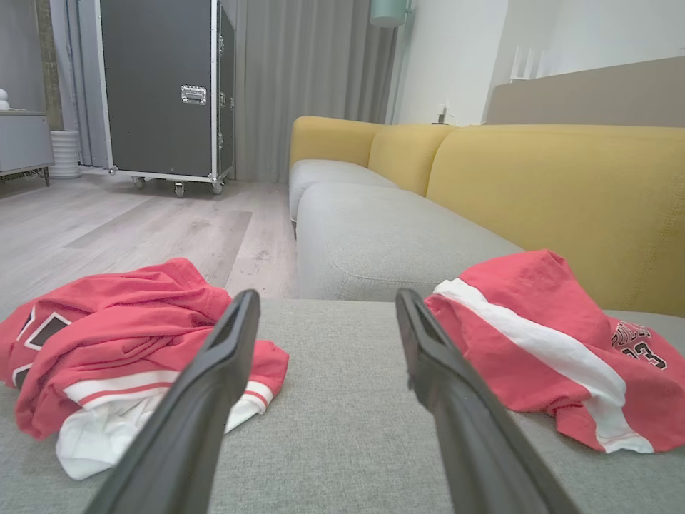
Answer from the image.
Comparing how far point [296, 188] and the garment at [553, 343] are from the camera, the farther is point [296, 188].
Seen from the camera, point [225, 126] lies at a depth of 2.6 m.
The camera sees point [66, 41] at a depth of 2.7 m.
